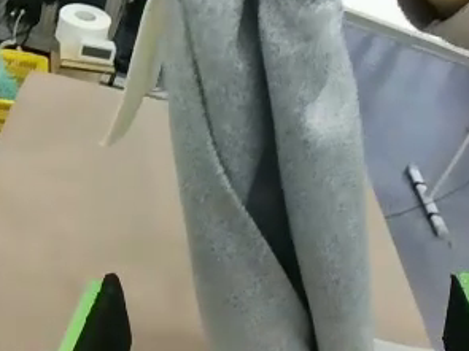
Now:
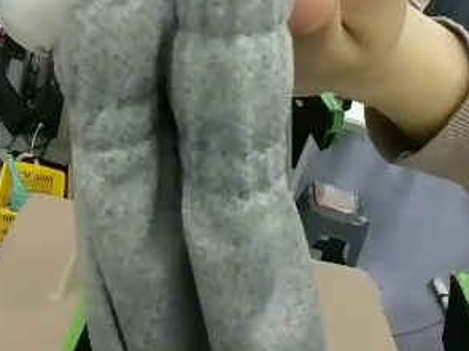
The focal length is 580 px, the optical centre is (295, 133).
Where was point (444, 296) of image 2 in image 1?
[420, 183]
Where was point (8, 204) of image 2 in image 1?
out of view
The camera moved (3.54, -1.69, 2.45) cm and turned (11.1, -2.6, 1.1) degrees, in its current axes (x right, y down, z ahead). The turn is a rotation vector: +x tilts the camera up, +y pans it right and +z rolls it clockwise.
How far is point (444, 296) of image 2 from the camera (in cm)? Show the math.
Match in image 1: (420, 183)
Lens distortion: too large to triangulate
Depth ≈ 259.2 cm
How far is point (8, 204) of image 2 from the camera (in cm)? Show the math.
Match in image 1: out of view, so can't triangulate
Depth ≈ 201.4 cm
